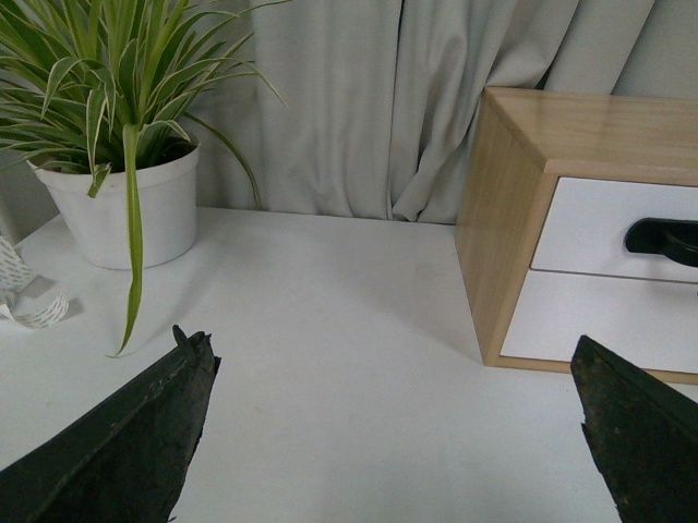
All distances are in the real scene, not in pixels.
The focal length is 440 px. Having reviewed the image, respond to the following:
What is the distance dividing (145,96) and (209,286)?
0.700 ft

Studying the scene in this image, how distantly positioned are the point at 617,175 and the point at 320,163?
1.352 ft

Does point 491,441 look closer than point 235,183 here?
Yes

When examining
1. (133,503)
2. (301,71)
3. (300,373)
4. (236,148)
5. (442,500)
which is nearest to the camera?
(133,503)

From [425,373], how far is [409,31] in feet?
1.241

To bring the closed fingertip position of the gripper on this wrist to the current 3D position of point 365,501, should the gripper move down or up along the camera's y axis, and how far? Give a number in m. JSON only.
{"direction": "down", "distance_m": 0.150}

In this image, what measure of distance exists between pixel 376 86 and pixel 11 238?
56.3 cm

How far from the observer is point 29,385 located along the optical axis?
380 millimetres

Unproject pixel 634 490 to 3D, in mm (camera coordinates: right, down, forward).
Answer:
(53, 42, 80)

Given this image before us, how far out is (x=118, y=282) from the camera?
0.505 metres

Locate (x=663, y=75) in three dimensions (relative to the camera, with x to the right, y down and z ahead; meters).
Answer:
(0.379, -0.231, 0.519)

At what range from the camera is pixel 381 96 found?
0.548 meters

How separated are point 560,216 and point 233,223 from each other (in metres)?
0.457

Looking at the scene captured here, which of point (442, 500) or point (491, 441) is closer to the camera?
point (442, 500)

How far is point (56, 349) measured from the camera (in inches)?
16.33

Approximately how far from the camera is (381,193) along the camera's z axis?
64.9 cm

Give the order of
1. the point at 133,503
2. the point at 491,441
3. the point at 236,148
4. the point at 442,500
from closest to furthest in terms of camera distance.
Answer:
the point at 133,503, the point at 442,500, the point at 491,441, the point at 236,148

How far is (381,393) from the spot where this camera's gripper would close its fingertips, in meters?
0.309

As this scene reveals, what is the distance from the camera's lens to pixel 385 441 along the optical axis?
35.2cm

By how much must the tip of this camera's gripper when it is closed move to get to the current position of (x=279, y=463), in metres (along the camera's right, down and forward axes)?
(-0.063, 0.132, 0.230)

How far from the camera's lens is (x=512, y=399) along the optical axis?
39.3cm

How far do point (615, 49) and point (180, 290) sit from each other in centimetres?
58.0

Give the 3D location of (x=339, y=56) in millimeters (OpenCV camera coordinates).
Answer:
(-11, -264, 541)

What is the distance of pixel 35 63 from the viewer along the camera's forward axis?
39.6 cm

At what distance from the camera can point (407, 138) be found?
0.578 m

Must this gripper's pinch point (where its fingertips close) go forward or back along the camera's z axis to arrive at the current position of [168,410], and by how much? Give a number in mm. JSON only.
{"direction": "back", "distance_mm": 24}

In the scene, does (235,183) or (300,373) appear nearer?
(300,373)
